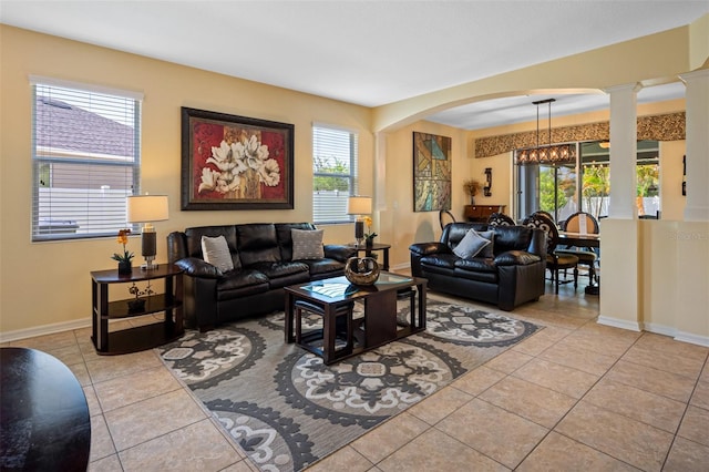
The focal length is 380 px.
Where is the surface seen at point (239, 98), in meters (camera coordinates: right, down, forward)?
(-1.45, -1.75, 4.84)

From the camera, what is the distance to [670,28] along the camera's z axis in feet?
11.2

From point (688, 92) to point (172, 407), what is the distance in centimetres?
484

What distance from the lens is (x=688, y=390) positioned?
8.26 ft

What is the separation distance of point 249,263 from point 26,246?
2.08 m

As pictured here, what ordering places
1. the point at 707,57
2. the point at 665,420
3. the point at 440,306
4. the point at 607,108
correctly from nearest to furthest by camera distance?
1. the point at 665,420
2. the point at 707,57
3. the point at 440,306
4. the point at 607,108

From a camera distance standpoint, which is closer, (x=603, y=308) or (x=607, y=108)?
(x=603, y=308)

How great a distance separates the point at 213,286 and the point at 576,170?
6.72 m

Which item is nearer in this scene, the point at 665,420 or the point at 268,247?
the point at 665,420

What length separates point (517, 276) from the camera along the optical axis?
425 centimetres

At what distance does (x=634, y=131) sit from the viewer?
12.2ft

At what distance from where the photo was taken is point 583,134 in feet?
21.8

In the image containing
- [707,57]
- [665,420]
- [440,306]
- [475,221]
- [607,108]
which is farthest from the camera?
[475,221]

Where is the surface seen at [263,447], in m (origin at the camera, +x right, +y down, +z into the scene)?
(-0.47, 1.08, 1.95)

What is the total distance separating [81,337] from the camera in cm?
352

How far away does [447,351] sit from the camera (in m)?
3.15

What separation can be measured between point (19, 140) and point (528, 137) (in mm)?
7493

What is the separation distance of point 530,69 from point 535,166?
3.76 metres

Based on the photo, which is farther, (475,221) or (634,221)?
(475,221)

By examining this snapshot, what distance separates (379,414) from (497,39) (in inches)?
137

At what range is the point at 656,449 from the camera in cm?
193

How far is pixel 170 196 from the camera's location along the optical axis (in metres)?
4.32

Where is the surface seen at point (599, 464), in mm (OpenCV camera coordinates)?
(1166, 1087, 1813)
